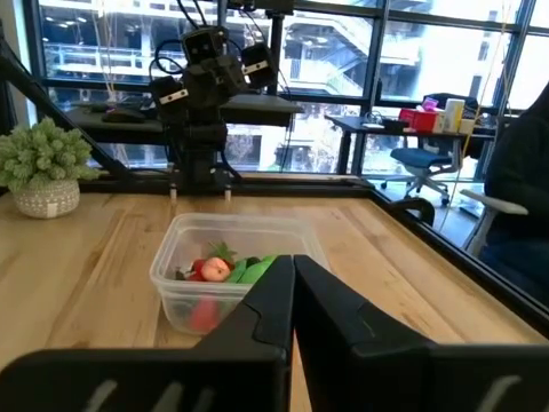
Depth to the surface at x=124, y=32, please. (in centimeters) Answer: ~310.8 cm.
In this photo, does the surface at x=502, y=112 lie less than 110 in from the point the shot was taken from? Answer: No.
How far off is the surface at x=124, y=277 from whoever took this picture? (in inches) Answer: ~17.2 in.
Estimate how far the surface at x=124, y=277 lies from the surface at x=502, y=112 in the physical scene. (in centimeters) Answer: ~427.9 cm.
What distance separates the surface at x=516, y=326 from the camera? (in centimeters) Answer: ~41.7 cm.
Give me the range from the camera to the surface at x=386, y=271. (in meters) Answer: ~0.514 m.
